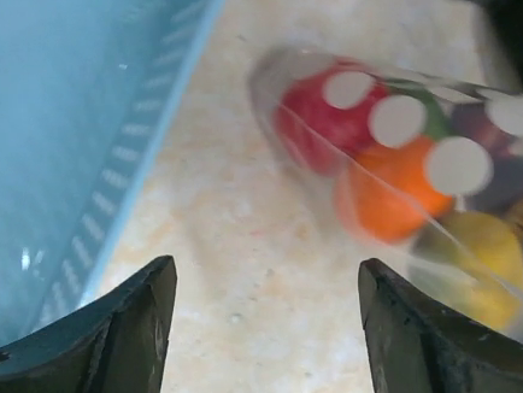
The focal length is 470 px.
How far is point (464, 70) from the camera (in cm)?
42.6
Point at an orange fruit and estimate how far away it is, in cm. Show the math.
Location: (386, 198)
Endpoints: (374, 145), (406, 237)
Apparent size = √((406 - 374)² + (237 - 145)²) = 97 px
Actual size ≈ 5.2 cm
Distance from the camera = focal length · actual size / apparent size = 470 · 5.2 / 97 = 25.2 cm
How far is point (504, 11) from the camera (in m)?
0.406
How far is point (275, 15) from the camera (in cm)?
34.0
